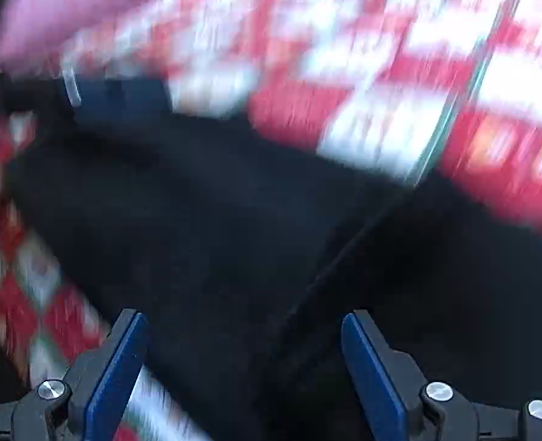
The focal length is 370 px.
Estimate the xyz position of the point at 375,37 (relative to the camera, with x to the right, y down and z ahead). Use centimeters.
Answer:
(11.0, -18.5, 33.7)

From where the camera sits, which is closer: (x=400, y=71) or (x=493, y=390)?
(x=493, y=390)

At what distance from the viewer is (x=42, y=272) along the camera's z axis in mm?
237

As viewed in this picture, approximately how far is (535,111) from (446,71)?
0.279ft

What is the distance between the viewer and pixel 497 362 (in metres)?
0.112

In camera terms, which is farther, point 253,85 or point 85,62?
point 85,62

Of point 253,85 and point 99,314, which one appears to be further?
point 253,85

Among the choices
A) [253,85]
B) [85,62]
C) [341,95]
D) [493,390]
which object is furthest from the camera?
[85,62]

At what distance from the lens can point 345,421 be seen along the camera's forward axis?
0.119 m

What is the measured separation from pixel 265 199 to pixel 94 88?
100 millimetres

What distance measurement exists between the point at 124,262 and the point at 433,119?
21.4cm

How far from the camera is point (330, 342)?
0.449 ft

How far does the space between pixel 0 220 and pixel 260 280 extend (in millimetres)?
303

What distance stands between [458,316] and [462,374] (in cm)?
2.3

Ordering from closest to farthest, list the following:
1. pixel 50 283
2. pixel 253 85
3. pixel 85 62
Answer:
pixel 50 283, pixel 253 85, pixel 85 62

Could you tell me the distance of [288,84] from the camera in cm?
29.6

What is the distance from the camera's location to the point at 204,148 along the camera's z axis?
8.94 inches

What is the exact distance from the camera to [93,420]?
65 mm

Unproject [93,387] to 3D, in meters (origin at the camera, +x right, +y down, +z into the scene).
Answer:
(-0.040, 0.039, 0.073)

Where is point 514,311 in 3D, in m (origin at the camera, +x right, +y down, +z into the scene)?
(0.096, 0.035, 0.121)

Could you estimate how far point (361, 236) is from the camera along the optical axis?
6.06 inches

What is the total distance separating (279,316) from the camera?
0.496 feet

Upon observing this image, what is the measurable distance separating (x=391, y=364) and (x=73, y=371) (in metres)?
0.080
